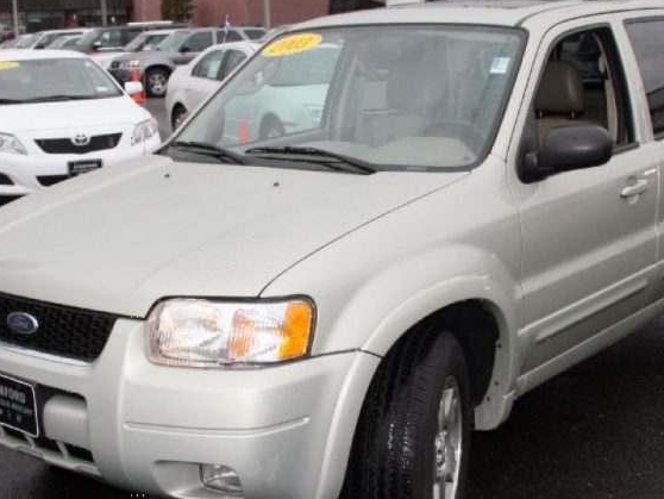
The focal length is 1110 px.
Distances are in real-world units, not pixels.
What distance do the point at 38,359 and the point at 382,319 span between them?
1.06 metres

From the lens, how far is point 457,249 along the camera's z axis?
12.0 ft

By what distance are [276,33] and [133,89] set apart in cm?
657

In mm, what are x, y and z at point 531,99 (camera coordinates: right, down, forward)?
(749, -563, 4161)

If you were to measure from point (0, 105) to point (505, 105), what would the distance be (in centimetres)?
831

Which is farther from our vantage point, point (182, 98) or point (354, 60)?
point (182, 98)

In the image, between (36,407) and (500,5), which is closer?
(36,407)

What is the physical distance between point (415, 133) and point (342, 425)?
4.71ft

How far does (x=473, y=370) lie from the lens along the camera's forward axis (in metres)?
4.01

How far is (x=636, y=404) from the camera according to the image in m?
5.18

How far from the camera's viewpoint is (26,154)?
416 inches

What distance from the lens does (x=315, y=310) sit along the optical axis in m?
3.19

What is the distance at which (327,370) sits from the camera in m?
3.17

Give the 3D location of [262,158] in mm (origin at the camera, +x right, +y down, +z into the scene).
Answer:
(-270, -351, 4330)

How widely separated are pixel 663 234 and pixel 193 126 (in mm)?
2123

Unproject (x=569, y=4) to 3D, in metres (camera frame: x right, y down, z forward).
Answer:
(1.02, -1.06, 4.77)

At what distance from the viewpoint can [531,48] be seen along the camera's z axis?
4.29 meters

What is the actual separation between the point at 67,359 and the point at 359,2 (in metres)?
9.51

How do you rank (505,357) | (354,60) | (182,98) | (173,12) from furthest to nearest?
(173,12) → (182,98) → (354,60) → (505,357)

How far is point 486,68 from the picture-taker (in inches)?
169

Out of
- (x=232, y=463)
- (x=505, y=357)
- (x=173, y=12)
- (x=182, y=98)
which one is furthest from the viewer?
(x=173, y=12)

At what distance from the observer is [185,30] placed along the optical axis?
30907mm

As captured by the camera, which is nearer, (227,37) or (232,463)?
(232,463)
